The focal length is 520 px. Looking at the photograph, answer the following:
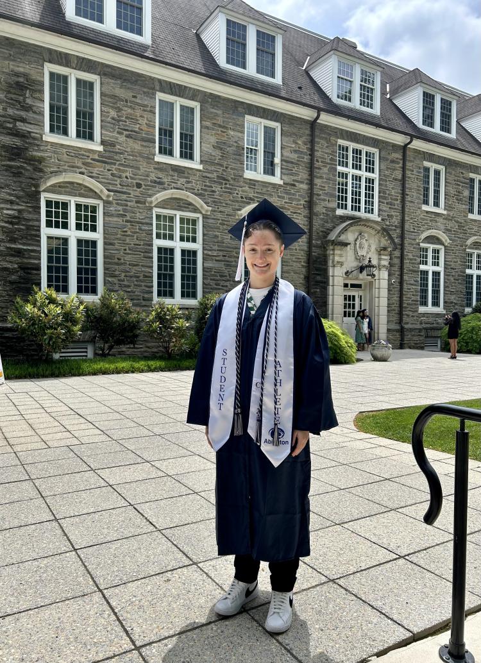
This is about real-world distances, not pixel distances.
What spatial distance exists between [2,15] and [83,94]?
2685mm

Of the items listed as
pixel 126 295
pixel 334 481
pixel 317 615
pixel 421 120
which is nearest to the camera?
pixel 317 615

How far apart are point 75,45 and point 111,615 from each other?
15.8 m

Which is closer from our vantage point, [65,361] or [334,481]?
[334,481]

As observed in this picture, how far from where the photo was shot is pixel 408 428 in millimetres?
7297

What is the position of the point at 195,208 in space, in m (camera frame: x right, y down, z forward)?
(-1.49, -4.08, 17.11)

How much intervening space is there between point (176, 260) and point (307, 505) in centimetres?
1459

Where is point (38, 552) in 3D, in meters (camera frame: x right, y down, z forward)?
(-1.34, 1.47, 3.45)

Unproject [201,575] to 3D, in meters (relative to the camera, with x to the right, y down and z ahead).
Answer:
(-0.24, 1.50, 3.19)

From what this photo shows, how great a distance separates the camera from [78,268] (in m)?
15.2

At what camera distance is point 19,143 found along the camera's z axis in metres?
14.1

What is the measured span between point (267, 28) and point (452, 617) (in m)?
20.3

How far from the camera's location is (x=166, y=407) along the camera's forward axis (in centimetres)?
881

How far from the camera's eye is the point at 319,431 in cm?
272

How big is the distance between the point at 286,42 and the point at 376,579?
23.7 m

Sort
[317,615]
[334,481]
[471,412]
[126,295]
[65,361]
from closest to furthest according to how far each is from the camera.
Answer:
[471,412] → [317,615] → [334,481] → [65,361] → [126,295]

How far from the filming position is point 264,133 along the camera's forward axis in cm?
1853

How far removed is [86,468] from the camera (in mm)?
5316

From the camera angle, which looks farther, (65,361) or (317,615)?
(65,361)

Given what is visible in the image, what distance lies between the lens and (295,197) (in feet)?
63.2

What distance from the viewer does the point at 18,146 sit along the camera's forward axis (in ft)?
46.2

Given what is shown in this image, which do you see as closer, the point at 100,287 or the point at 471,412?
the point at 471,412

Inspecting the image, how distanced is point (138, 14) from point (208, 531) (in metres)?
17.4
